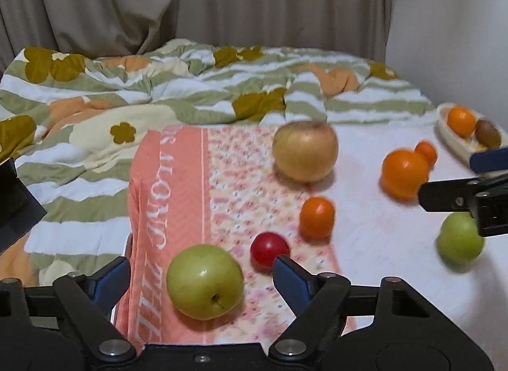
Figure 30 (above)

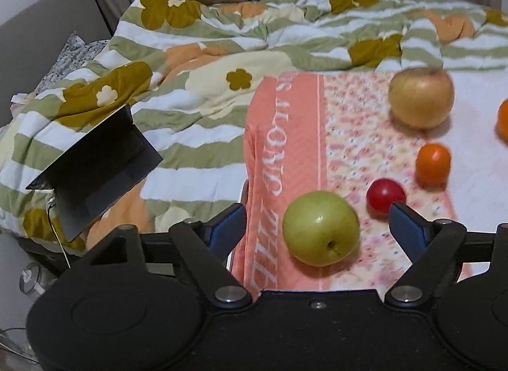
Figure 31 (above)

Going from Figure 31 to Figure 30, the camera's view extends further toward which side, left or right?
right
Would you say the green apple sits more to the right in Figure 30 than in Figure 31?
no
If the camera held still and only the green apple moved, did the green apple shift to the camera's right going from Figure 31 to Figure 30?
no
